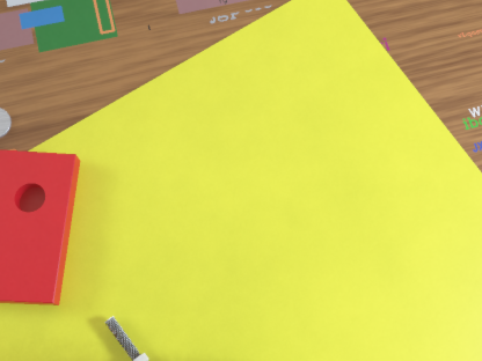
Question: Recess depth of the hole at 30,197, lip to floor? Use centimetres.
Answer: 1.0

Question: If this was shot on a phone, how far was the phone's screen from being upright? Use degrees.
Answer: 75

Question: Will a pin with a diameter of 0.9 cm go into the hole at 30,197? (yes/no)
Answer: Yes.

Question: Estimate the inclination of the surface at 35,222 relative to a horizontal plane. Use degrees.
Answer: 0

